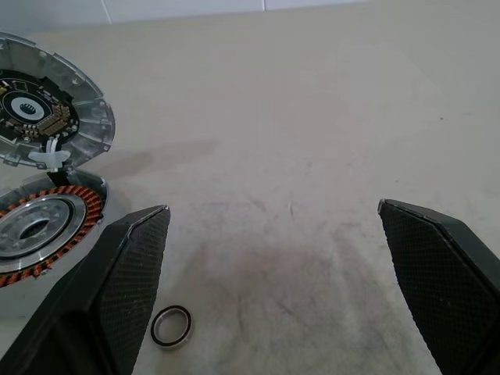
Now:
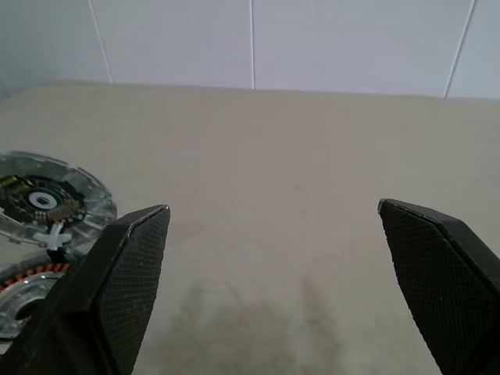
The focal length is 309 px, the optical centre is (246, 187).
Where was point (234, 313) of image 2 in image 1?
[259, 223]
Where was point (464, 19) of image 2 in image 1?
out of view
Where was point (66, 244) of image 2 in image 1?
[66, 164]
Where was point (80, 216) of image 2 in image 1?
[74, 128]
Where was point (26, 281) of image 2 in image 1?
[28, 204]
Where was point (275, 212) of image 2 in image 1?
[298, 123]
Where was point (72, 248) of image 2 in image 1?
[74, 169]
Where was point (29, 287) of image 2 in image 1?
[31, 208]
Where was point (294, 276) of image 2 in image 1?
[325, 182]
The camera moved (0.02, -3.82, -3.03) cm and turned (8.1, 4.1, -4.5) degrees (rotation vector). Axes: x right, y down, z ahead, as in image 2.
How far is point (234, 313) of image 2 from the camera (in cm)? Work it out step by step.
Match in image 1: (259, 223)
Lens distortion: small
With the camera's turn undone = (259, 223) rotated by (-8.1, -4.1, 4.5) degrees = (232, 268)
Parallax in y = 268 − 313 = -45 px
Pixels from centre = 268 − 187 = 81 px
Depth = (focal length × move down − pixels from centre × move ahead) ÷ parallax = (309 × (-3.82) − 81 × (-3.03)) ÷ (-45) = (-1180.38 − (-245.43)) ÷ (-45) = -934.95 ÷ (-45) = 20.8 cm
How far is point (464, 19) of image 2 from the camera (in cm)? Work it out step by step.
Match in image 1: out of view, so can't triangulate
Depth ≈ 52.0 cm
